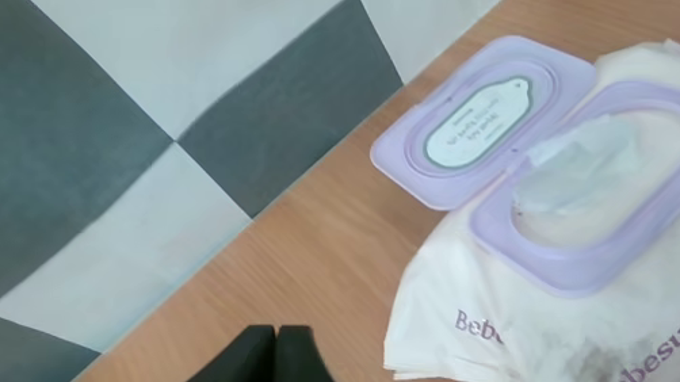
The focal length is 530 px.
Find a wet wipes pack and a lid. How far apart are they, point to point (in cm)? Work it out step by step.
Wet wipes pack: pixel (583, 282), depth ≈ 20.4 cm
Lid: pixel (507, 96), depth ≈ 27.9 cm
Difference across the image ≈ 8.8 cm
Depth difference = 27.9 - 20.4 = 7.5 cm
Straight-line distance = sqrt(difference across the image^2 + depth difference^2) = sqrt(8.8^2 + 7.5^2) = 11.6 cm
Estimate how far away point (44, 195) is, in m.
0.306
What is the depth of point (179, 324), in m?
0.376
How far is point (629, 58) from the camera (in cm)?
25.2
